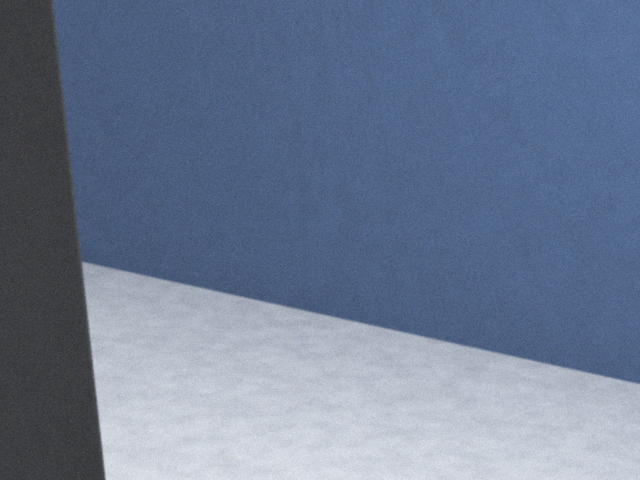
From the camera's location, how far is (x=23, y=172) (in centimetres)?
56.1

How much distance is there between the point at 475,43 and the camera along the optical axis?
14.183 ft

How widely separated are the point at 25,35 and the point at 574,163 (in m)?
3.729

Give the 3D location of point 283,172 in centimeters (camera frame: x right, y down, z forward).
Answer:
(-10.4, -19.3, 479.9)

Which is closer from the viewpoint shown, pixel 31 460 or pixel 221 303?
pixel 31 460

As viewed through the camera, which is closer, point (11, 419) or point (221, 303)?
point (11, 419)

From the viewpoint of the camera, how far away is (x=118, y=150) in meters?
5.186

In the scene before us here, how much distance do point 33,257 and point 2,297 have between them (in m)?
0.017

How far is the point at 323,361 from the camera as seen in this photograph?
14.422 ft

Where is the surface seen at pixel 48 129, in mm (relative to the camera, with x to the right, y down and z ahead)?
(-92, -38, 570)

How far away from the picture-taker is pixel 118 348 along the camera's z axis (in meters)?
4.501

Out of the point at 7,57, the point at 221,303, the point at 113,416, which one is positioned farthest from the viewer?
the point at 221,303

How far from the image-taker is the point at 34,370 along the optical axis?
0.565m

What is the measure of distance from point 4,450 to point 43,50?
0.445 ft

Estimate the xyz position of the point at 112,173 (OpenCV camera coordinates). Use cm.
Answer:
(-64.6, -20.7, 522.1)

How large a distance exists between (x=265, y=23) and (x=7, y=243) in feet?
13.847

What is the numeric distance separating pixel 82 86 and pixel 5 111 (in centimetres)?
473.6

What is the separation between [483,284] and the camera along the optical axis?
14.607ft

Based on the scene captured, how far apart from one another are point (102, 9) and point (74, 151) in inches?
18.86

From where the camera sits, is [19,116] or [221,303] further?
[221,303]

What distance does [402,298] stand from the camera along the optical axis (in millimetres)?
4626

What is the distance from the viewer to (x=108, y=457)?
373.1cm

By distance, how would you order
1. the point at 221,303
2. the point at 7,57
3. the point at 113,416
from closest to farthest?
the point at 7,57, the point at 113,416, the point at 221,303
